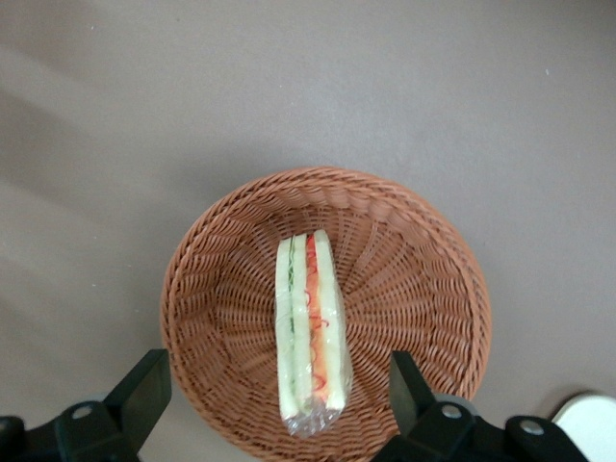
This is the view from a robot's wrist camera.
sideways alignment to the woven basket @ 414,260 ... Right: 11.1 cm
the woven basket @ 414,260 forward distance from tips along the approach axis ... 19.1 cm
